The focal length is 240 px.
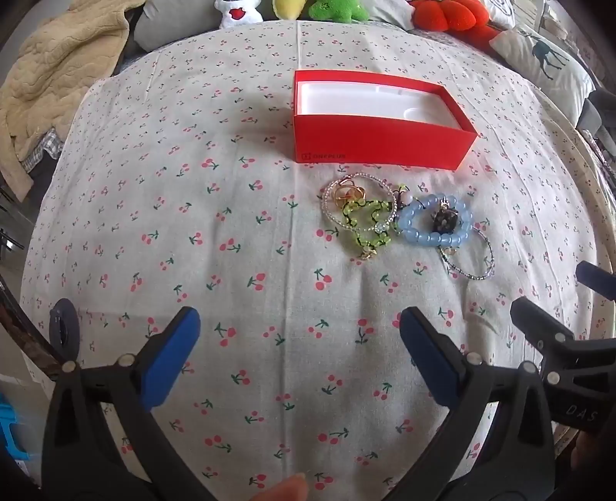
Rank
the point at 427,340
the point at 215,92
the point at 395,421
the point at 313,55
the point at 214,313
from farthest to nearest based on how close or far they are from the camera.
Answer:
the point at 313,55 → the point at 215,92 → the point at 214,313 → the point at 395,421 → the point at 427,340

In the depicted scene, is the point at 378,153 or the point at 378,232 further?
the point at 378,153

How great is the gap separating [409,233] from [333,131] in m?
0.10

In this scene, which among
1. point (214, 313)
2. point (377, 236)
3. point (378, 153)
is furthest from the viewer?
point (378, 153)

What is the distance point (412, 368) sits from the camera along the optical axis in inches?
5.01

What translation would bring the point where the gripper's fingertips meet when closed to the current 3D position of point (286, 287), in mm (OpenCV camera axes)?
(-8, -4, 31)

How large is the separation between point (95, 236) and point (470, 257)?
0.37m

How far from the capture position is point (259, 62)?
1.016ft

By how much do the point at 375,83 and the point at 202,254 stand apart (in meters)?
0.25

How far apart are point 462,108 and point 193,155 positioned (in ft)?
1.27

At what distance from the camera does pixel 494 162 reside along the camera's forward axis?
8.20 inches

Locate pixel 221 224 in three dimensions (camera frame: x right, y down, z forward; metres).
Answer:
(-0.061, -0.015, 0.186)

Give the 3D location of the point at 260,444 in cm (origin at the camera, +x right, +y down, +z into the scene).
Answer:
(-2.4, 13.0, 11.1)

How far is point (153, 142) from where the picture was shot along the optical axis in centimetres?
24.1

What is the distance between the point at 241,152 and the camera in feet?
0.71

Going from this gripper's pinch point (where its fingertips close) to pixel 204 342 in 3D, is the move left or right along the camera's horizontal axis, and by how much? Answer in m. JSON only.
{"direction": "left", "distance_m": 0.063}

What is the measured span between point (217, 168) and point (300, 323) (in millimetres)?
157

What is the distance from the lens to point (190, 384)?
12.9 centimetres

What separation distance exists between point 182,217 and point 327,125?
0.477 ft

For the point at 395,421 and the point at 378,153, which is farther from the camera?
the point at 378,153

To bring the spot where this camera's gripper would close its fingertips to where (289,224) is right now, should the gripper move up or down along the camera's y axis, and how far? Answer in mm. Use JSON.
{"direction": "up", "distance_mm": 49}

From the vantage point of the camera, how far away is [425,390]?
11.8 cm

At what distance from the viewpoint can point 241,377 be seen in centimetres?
13.2

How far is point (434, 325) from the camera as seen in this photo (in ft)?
0.46

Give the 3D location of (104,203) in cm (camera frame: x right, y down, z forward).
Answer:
(-22.7, -4.7, 20.7)

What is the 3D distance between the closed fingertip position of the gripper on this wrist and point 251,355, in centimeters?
4.9

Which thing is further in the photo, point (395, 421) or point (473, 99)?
point (473, 99)
